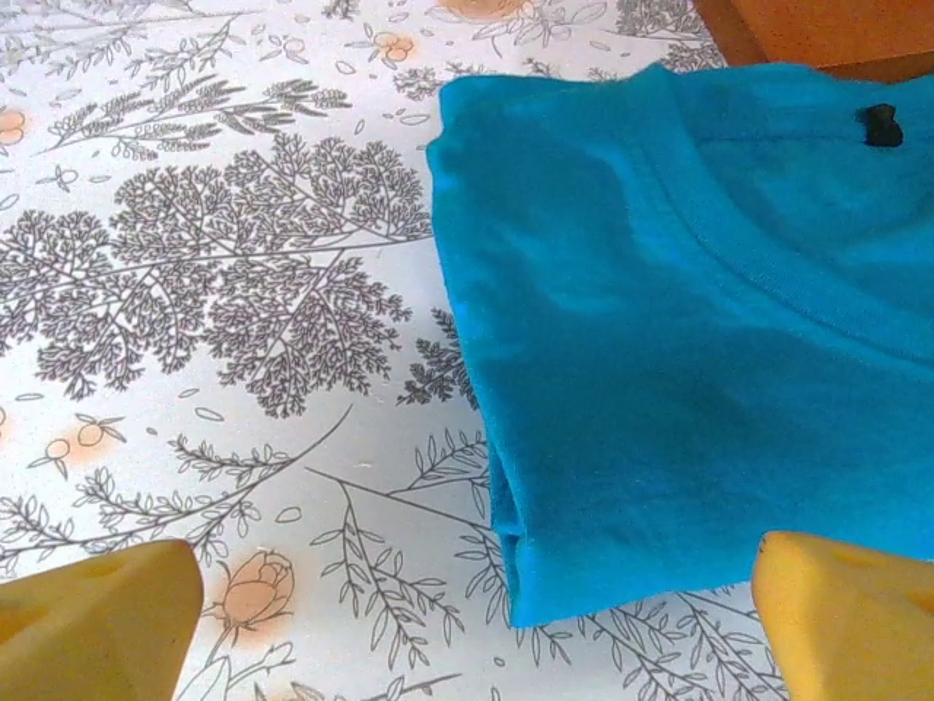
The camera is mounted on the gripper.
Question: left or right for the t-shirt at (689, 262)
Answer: Right

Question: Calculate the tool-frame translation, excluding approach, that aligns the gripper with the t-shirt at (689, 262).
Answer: Right: 2.4 inches, then up: 1.0 inches

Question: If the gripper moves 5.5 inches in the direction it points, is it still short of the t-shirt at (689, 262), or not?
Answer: No

